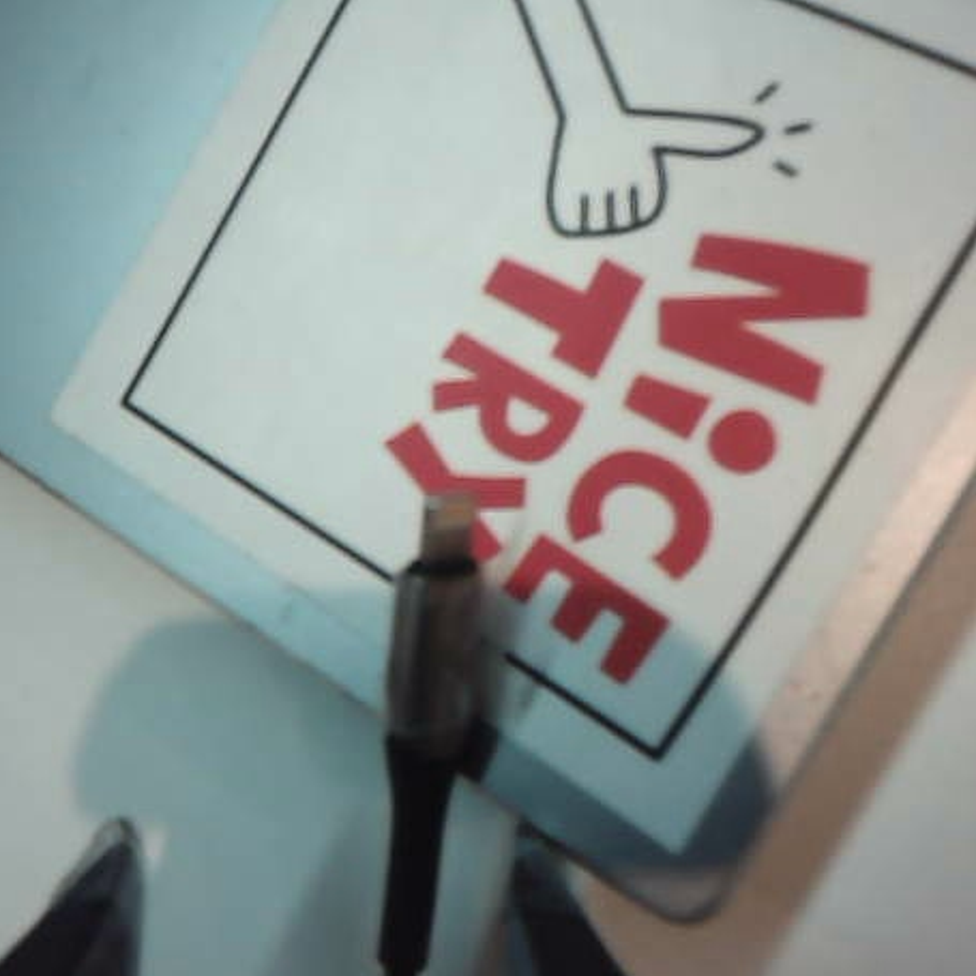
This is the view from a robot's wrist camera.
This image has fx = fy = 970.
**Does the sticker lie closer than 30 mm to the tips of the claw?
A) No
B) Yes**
A

